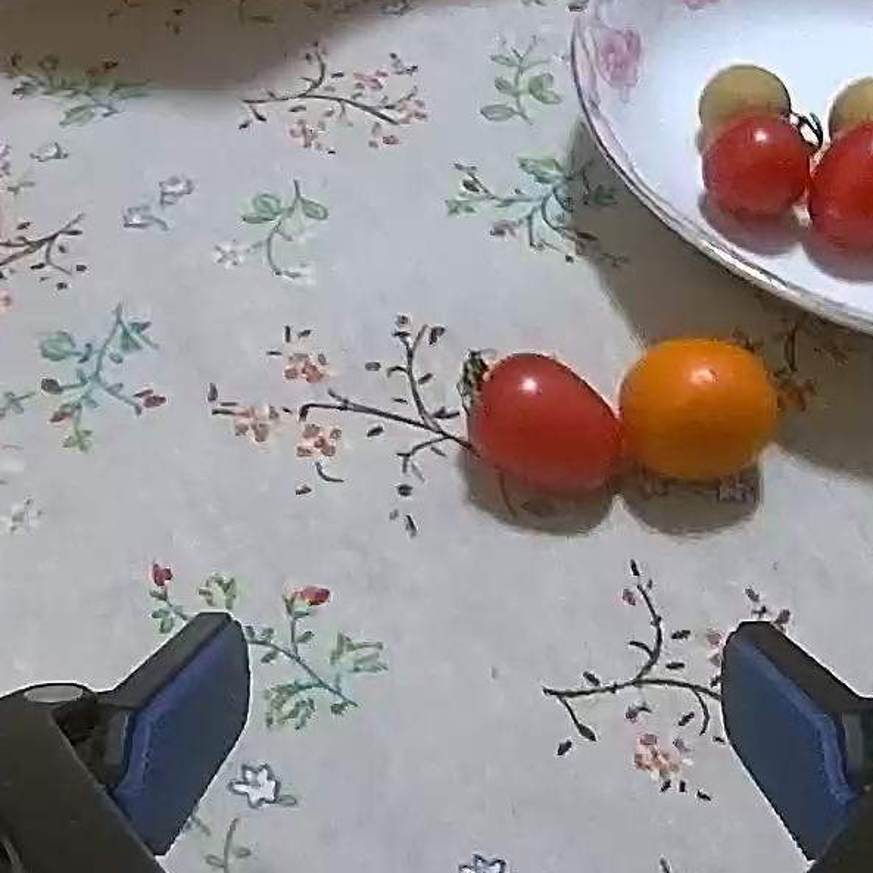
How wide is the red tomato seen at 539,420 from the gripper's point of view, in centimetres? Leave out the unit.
3.5
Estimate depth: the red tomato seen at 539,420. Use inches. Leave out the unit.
9.3
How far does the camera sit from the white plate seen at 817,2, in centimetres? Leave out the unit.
34.5
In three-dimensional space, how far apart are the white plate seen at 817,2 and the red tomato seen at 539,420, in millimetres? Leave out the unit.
202
